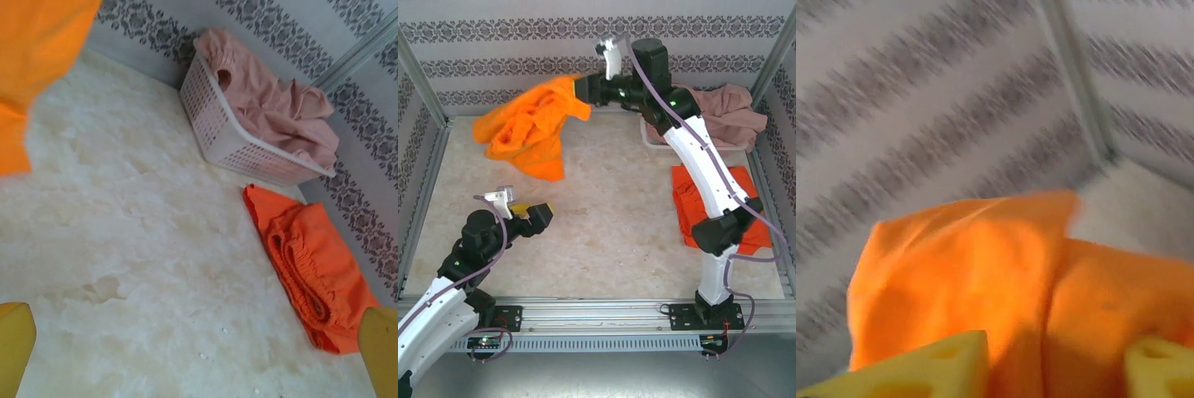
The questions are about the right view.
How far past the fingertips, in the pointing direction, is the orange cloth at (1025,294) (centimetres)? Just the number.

0.5

